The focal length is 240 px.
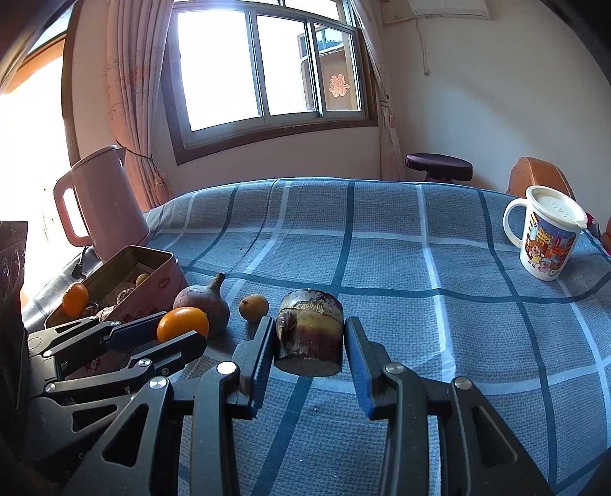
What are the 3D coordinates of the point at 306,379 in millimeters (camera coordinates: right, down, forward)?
(-1, 84, 155)

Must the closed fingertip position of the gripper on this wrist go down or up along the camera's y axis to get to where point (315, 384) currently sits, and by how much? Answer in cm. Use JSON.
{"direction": "down", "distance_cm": 5.0}

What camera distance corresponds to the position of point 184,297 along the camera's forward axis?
0.176 metres

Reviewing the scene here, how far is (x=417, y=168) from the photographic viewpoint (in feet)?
5.365

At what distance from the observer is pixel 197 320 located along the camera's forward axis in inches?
5.59

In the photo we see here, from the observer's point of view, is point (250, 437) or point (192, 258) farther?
point (192, 258)

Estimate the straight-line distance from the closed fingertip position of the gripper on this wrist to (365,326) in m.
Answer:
0.079

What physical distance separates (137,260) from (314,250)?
283mm

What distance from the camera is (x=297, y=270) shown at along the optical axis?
26.8 centimetres

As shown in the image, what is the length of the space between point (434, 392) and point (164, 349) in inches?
5.22

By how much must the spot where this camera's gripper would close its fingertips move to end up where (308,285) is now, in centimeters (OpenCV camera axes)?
(0.0, -1.3, 11.5)

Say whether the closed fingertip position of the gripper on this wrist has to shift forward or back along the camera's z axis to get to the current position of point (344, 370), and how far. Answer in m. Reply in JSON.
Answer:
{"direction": "forward", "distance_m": 0.028}

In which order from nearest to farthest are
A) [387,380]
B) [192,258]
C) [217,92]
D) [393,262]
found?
[387,380] → [393,262] → [192,258] → [217,92]

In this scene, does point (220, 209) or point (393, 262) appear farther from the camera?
point (220, 209)

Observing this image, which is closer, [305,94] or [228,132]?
[228,132]

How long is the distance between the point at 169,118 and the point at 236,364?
48.96 inches

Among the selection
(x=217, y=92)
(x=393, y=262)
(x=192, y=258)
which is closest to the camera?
(x=393, y=262)

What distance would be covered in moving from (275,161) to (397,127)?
5.054ft

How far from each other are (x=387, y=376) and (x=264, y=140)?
4.725 feet

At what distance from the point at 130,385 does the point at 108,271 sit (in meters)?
0.291

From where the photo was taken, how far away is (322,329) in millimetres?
105

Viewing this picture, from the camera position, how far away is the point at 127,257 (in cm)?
29.2

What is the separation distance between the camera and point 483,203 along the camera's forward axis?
0.265 m

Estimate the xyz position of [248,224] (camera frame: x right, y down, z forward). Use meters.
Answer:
(-0.096, -0.062, 0.366)

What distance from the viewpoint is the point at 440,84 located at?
1457 mm

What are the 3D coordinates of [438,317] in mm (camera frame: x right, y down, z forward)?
(112, 47, 175)

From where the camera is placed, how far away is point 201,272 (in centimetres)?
28.9
